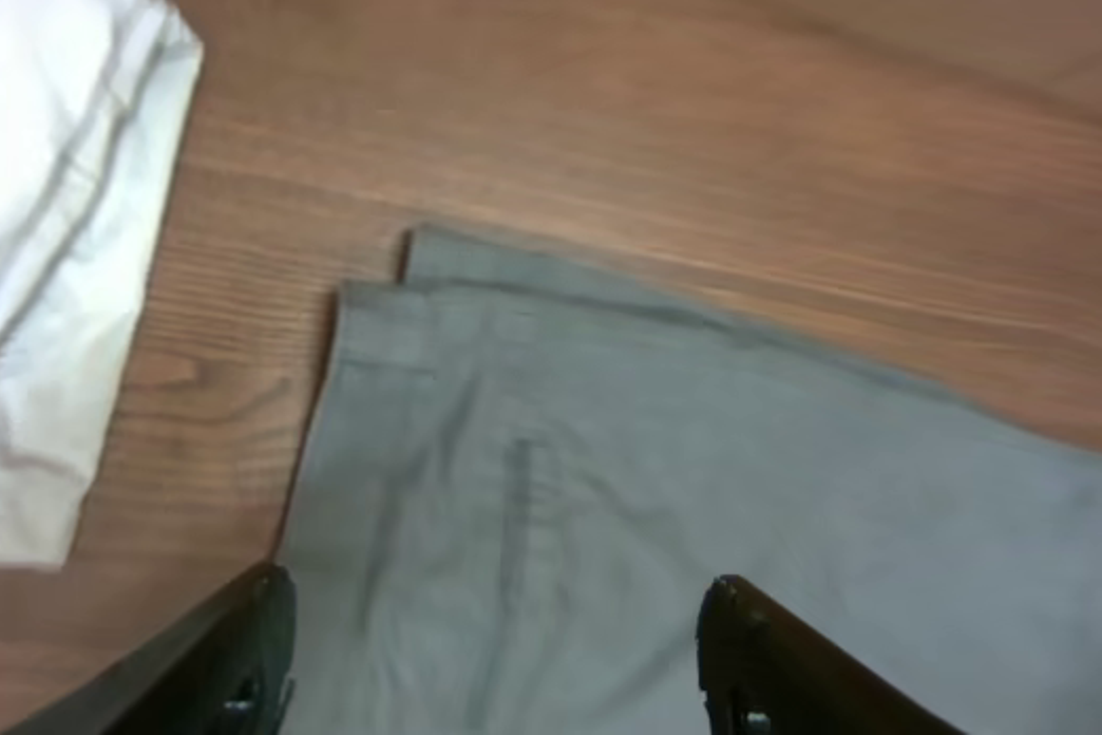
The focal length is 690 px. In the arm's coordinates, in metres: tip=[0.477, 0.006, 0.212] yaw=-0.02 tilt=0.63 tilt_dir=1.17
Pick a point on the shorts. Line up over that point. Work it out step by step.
Shorts: at (670, 505)
Where the gripper would land: (370, 491)
Error right in the image ≈ 0.147 m
Error up in the image ≈ -0.008 m
Image right, in the arm's axes = (cos(yaw), sin(yaw)) = (cos(-0.02), sin(-0.02)) = (1.000, -0.020)
Image up, in the arm's axes = (-sin(yaw), cos(yaw)) = (0.020, 1.000)
Move = error right × image right + error up × image up = 0.147 × (1.000, -0.020) + (-0.008) × (0.020, 1.000) = (0.147, -0.011) m
New position = tip + move = (0.477, 0.006) + (0.147, -0.011) = (0.624, -0.005) m
Distance to move = √(0.147² + (-0.011)²) = 0.147 m
Already lined up (within 0.02 m)? 0.147 ≥ 0.02, so no
